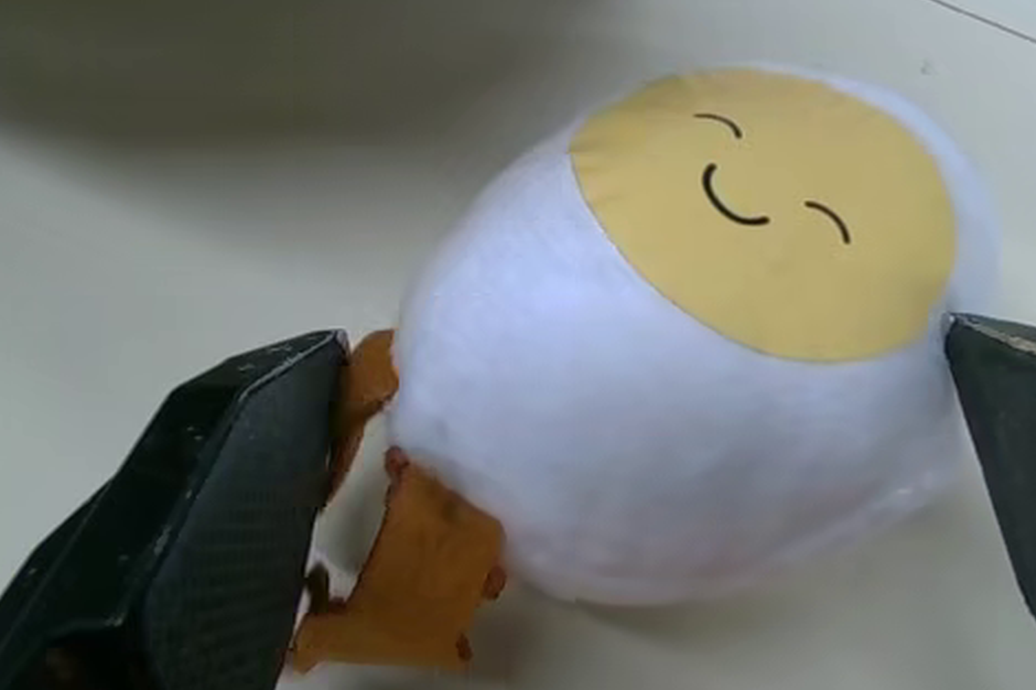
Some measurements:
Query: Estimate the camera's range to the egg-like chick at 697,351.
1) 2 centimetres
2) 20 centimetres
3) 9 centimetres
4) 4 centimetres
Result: 3) 9 centimetres
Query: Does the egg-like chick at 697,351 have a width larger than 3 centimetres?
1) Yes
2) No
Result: 1) Yes
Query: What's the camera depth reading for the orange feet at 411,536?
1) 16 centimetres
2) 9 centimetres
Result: 2) 9 centimetres
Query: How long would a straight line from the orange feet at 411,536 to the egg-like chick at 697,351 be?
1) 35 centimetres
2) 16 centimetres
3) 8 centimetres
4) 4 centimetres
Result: 4) 4 centimetres
